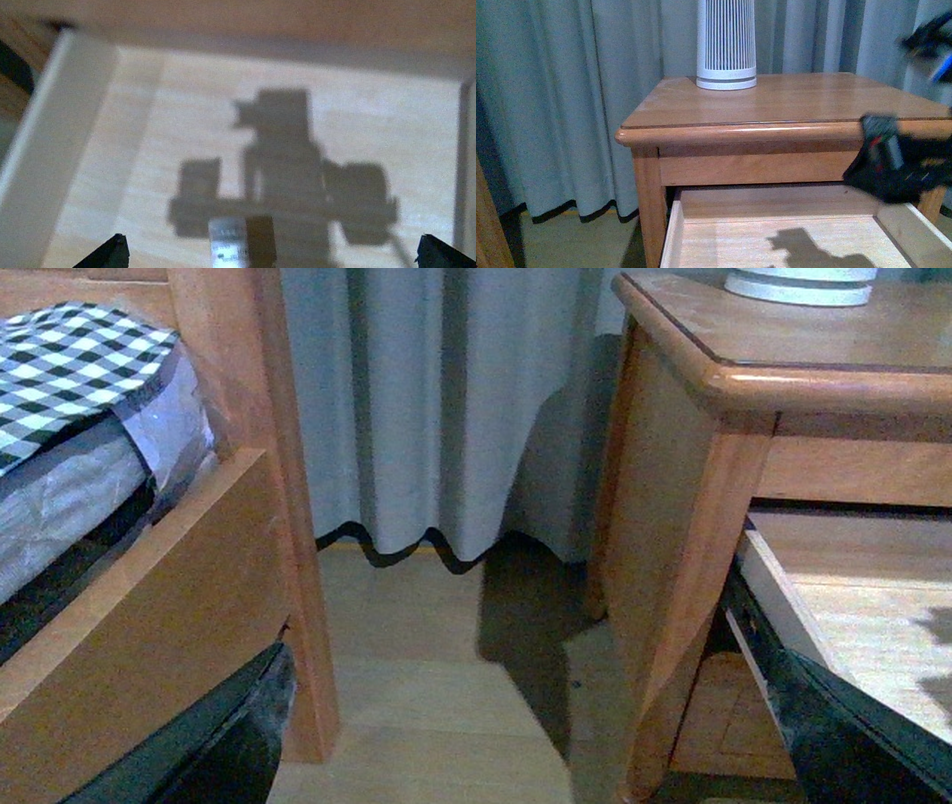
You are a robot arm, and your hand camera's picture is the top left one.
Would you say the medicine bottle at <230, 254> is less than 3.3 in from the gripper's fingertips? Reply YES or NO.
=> NO
